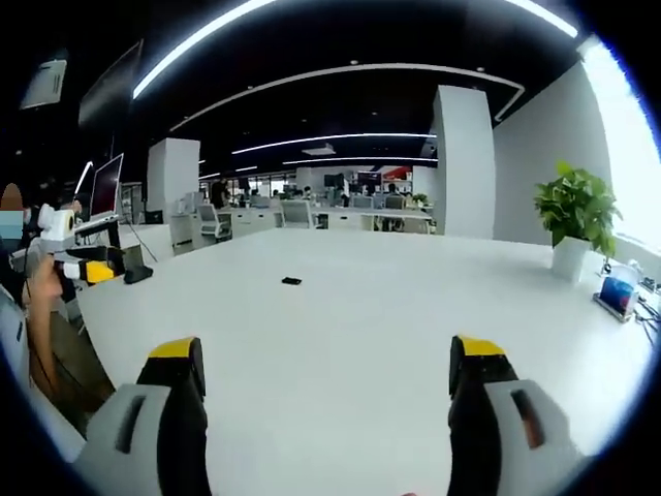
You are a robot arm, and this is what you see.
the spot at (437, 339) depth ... 0.26 m
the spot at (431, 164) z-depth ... 4.84 m
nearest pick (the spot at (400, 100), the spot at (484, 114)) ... the spot at (484, 114)
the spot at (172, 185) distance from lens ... 3.98 m
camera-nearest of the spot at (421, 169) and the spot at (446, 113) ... the spot at (446, 113)
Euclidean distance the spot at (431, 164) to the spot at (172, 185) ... 6.32 m
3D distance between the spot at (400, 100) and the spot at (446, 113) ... 1.10 m
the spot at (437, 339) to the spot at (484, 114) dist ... 3.50 m
